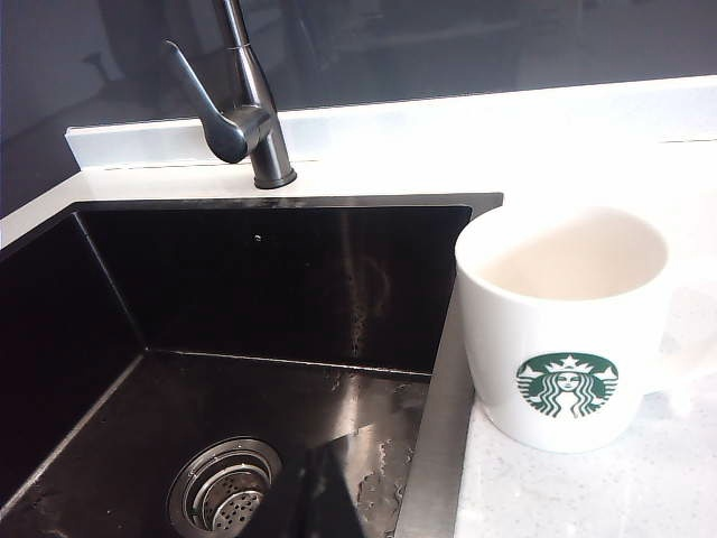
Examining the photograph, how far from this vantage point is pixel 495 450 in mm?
241

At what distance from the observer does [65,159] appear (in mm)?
716

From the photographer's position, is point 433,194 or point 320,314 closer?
point 433,194

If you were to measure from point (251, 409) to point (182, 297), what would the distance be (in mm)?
153

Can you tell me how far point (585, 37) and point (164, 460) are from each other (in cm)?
58.6

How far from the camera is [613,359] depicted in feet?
0.642

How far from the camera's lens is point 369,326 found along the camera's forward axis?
0.536 meters

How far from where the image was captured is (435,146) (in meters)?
0.560

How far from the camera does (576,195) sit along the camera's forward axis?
1.394 ft

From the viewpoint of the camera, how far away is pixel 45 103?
67.6 cm

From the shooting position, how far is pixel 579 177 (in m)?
0.450

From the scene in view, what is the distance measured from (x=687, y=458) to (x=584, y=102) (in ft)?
1.229

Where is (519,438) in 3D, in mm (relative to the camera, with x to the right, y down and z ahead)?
(72, 80, 240)

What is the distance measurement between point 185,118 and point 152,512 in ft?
1.463

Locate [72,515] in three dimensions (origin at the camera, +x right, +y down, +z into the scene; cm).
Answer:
(-27.8, 23.5, 48.4)

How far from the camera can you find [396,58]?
53.9 cm

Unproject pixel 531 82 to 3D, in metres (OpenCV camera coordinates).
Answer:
(0.169, -0.188, 0.520)

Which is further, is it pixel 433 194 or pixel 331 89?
pixel 331 89

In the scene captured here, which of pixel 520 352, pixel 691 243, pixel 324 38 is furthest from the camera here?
pixel 324 38

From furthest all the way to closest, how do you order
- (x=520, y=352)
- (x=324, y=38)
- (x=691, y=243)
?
(x=324, y=38) → (x=691, y=243) → (x=520, y=352)

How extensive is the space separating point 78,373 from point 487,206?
0.484 m

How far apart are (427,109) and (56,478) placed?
0.543 meters
